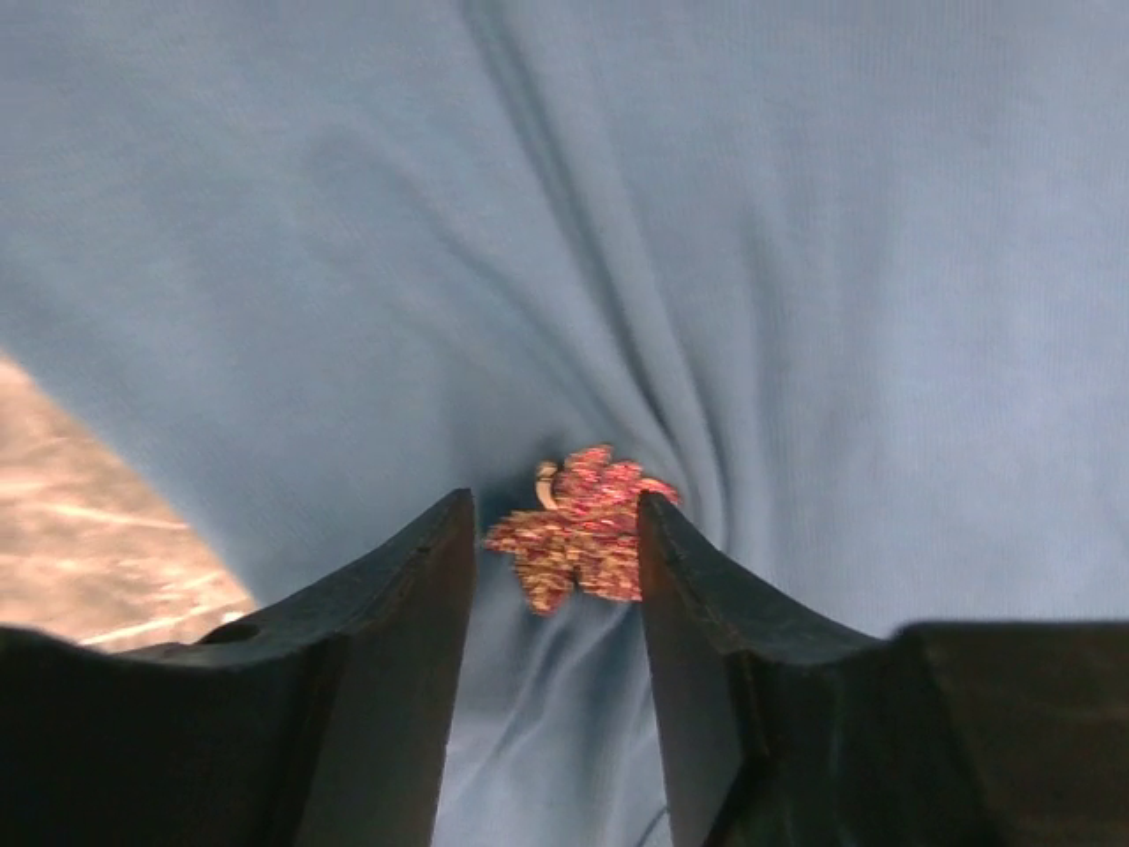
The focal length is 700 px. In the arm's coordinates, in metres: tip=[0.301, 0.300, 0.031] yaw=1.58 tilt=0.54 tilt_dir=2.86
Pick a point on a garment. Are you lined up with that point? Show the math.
Garment: at (350, 260)
Going straight down, the gripper lands at: (545, 478)
Offset right in the picture: about -0.038 m
Offset up in the picture: about 0.051 m
Picture right, in the arm's axes = (cos(yaw), sin(yaw)) = (cos(1.58), sin(1.58)) = (-0.009, 1.000)
Picture up, in the arm's axes = (-sin(yaw), cos(yaw)) = (-1.000, -0.009)
Move = offset right * picture right + offset up * picture up = -0.038 * (-0.009, 1.000) + 0.051 * (-1.000, -0.009) = (-0.051, -0.038) m
Target = tip + move = (0.301, 0.300) + (-0.051, -0.038) = (0.250, 0.262) m
Distance to move = sqrt((-0.051)^2 + (-0.038)^2) = 0.064 m
Lined up (within 0.02 m)? 0.064 >= 0.02, so no
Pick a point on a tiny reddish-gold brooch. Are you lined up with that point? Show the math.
Tiny reddish-gold brooch: at (577, 542)
Going straight down, the gripper lands at: (545, 478)
Offset right in the picture: about 0.007 m
Offset up in the picture: about -0.017 m
Picture right, in the arm's axes = (cos(yaw), sin(yaw)) = (cos(1.58), sin(1.58)) = (-0.009, 1.000)
Picture up, in the arm's axes = (-sin(yaw), cos(yaw)) = (-1.000, -0.009)
Move = offset right * picture right + offset up * picture up = 0.007 * (-0.009, 1.000) + (-0.017) * (-1.000, -0.009) = (0.017, 0.007) m
Target = tip + move = (0.301, 0.300) + (0.017, 0.007) = (0.318, 0.307) m
Distance to move = sqrt(0.017^2 + 0.007^2) = 0.018 m
Lined up (within 0.02 m)? 0.018 < 0.02, so yes
